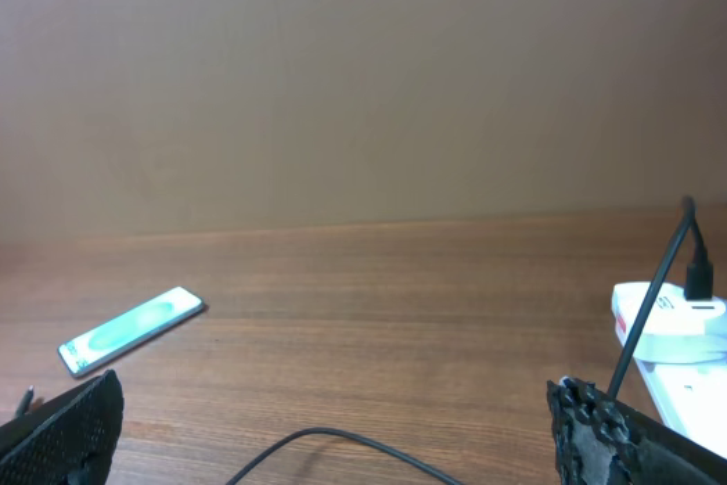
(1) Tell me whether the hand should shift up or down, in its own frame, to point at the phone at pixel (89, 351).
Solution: down
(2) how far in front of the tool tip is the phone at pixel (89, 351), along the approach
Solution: approximately 28.9cm
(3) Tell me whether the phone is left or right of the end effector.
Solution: left
